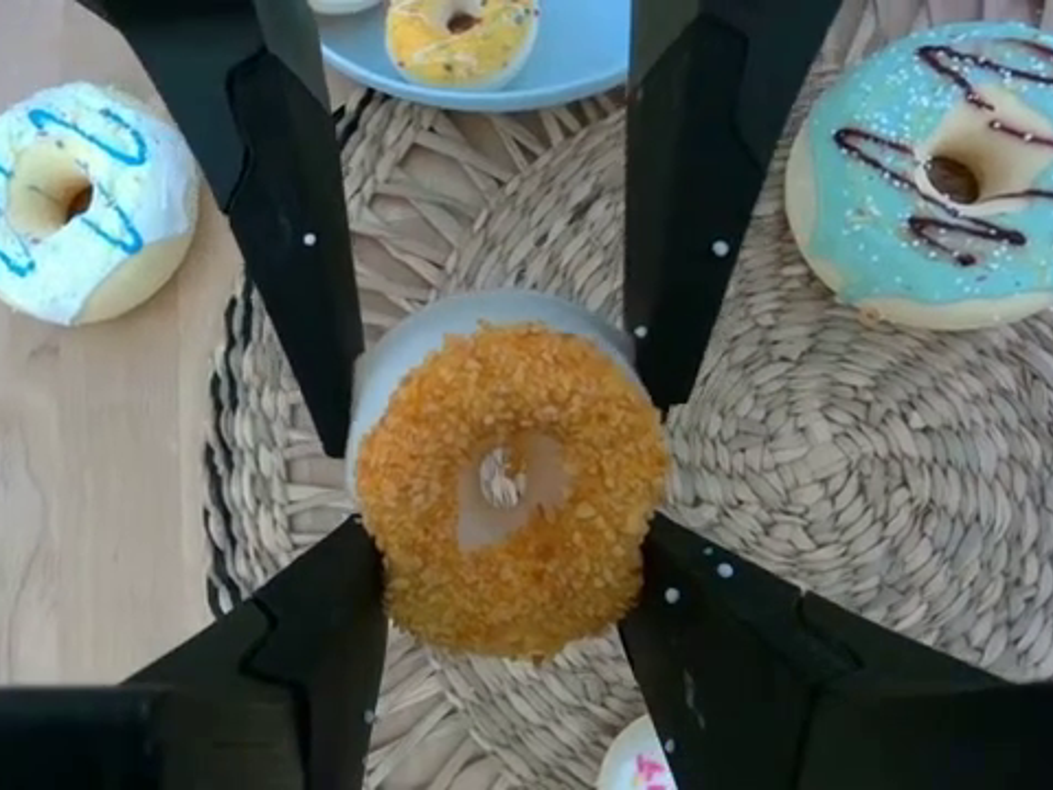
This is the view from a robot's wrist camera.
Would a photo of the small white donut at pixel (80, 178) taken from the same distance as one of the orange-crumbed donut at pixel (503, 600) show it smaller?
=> no
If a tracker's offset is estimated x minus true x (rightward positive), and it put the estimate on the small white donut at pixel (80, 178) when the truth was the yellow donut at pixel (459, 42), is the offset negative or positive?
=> negative
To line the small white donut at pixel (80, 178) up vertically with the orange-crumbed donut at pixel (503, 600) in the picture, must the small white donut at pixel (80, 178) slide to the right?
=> yes
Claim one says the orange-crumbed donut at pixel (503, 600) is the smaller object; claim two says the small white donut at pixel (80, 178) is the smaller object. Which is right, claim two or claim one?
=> claim one
